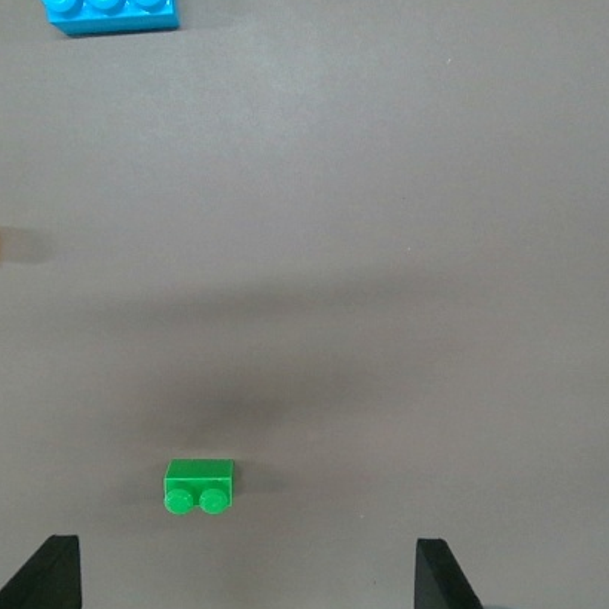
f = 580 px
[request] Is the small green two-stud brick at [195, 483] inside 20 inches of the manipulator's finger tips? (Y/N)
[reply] Y
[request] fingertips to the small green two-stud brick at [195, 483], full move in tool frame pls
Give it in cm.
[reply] left: 7.7 centimetres, down: 11.2 centimetres, forward: 37.3 centimetres
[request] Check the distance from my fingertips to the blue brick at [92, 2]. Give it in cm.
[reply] 41.7 centimetres
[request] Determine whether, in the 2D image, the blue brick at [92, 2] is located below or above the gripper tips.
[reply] above
